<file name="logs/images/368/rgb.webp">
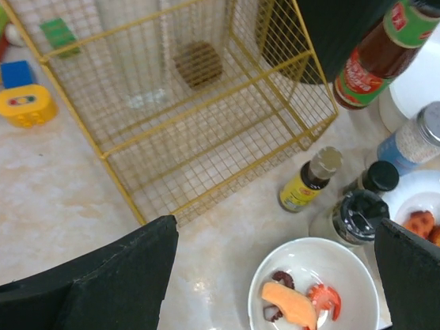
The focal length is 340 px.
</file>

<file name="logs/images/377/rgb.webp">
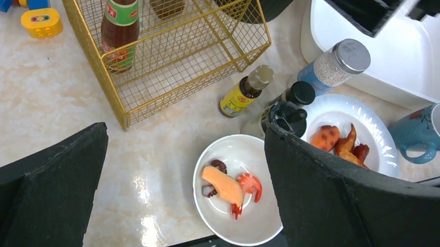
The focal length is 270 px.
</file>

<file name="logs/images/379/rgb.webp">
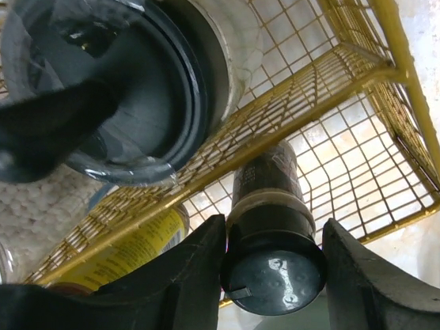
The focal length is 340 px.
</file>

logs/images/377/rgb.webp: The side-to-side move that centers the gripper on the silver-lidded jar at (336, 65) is 0.238 m right.
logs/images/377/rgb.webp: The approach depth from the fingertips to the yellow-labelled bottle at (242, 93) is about 0.188 m.
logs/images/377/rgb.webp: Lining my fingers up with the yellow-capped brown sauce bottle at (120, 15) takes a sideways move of 0.076 m left.
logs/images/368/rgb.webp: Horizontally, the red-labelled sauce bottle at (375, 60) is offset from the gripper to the right.
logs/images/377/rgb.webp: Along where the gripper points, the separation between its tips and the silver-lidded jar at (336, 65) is 0.228 m.
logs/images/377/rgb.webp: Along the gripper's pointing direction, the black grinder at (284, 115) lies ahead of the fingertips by 0.153 m.
